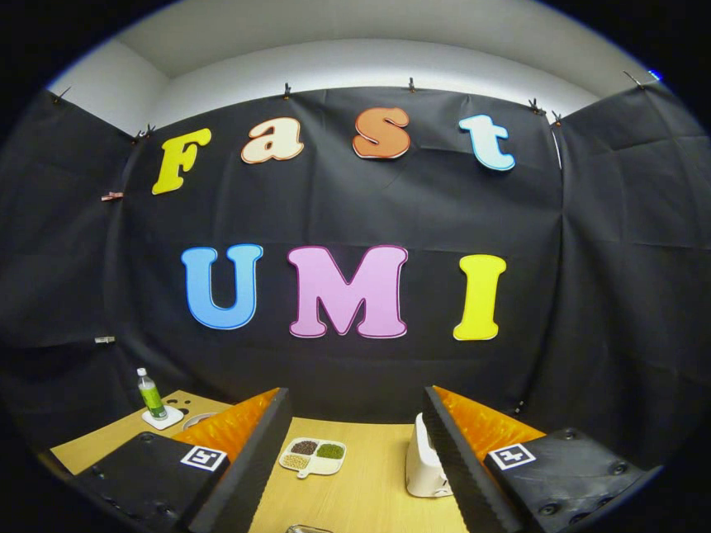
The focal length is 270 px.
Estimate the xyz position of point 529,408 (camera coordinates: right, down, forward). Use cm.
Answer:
(72.0, 65.3, 79.3)

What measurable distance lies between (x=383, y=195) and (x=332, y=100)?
54.5 centimetres

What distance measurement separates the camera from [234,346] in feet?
2.75

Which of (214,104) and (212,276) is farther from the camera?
(214,104)

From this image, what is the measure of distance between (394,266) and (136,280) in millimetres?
1072

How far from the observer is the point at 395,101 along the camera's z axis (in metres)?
0.87

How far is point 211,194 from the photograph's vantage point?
88.5 cm

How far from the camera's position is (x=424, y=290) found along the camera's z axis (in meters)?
0.82

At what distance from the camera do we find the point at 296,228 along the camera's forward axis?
2.787 feet

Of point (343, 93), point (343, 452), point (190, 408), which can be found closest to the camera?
point (343, 452)

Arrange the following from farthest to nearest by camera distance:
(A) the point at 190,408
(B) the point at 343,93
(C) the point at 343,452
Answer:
(B) the point at 343,93, (A) the point at 190,408, (C) the point at 343,452

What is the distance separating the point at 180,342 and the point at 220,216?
0.58 m

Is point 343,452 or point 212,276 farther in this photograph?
point 212,276

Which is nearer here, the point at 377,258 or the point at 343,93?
the point at 377,258

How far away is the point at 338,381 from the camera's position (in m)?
0.80

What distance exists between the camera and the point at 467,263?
2.676ft

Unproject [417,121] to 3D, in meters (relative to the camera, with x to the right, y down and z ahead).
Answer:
(0.223, -0.623, 0.854)

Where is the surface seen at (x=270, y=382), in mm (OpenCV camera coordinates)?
(-296, 451, 818)

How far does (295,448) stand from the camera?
549 mm

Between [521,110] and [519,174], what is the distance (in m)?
0.42

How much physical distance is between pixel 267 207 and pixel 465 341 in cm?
83.6

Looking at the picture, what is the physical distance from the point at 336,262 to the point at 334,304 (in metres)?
0.15

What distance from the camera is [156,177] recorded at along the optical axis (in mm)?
908
